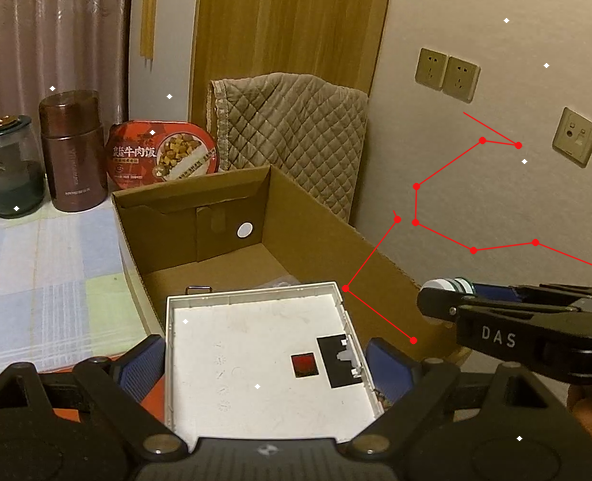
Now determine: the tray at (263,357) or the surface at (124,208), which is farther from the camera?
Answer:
surface at (124,208)
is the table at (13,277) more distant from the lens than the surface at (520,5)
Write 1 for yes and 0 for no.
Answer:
0
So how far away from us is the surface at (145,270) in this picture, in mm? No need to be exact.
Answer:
435
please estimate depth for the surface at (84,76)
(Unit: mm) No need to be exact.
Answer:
1126
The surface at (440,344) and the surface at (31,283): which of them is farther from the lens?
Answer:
surface at (31,283)
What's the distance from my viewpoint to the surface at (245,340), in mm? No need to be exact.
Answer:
157
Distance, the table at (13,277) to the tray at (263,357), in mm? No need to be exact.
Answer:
438
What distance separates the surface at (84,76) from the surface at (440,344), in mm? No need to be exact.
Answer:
1469
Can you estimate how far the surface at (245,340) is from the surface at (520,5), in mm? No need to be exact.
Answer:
802
